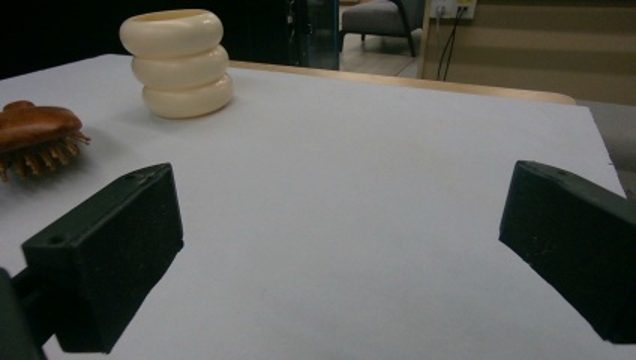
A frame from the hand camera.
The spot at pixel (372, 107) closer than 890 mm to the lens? yes
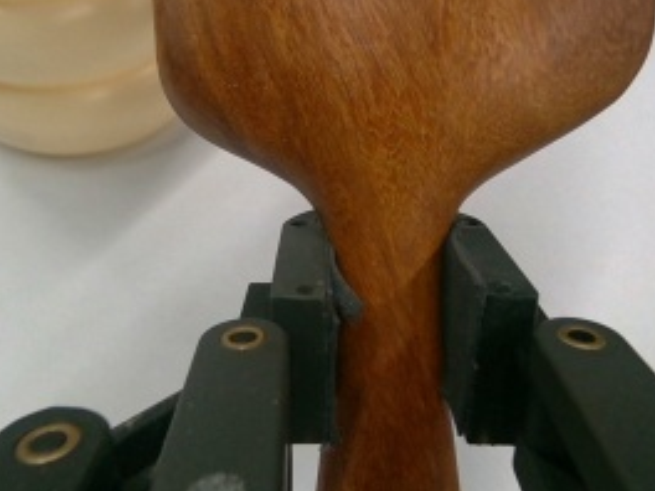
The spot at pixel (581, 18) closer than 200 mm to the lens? yes
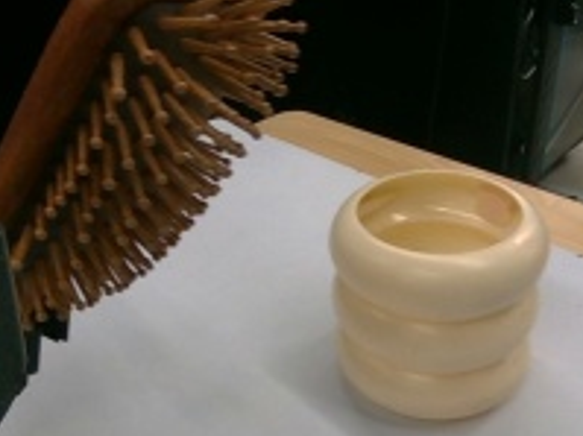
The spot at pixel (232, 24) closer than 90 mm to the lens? no
